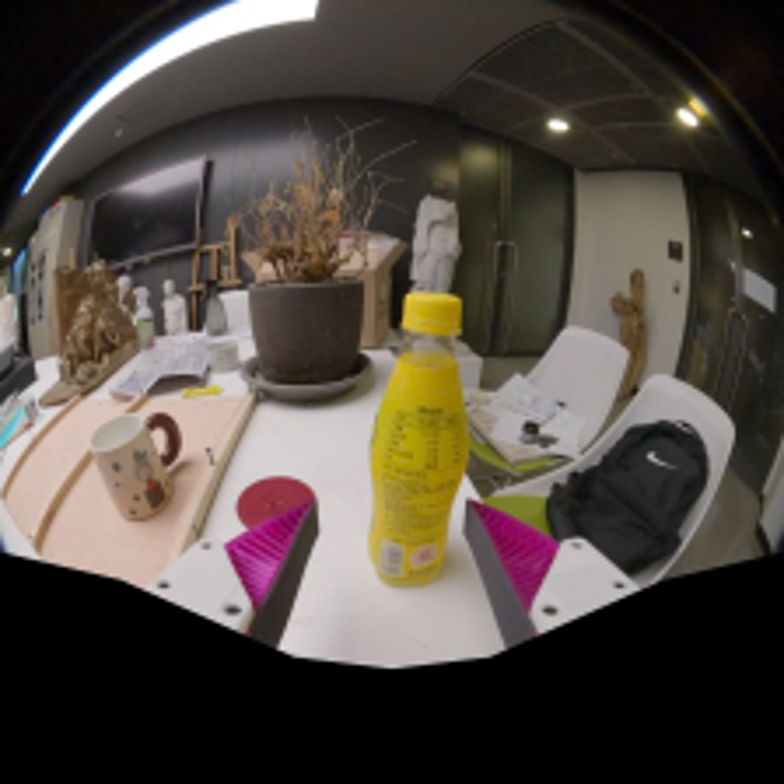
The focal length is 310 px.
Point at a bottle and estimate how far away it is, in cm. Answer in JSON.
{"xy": [421, 435], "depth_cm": 16.2}
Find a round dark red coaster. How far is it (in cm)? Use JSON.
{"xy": [264, 498], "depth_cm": 30.4}
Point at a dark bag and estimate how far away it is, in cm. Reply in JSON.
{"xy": [631, 505], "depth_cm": 45.9}
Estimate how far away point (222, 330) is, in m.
0.971
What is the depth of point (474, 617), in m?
0.189
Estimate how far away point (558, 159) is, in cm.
257.0
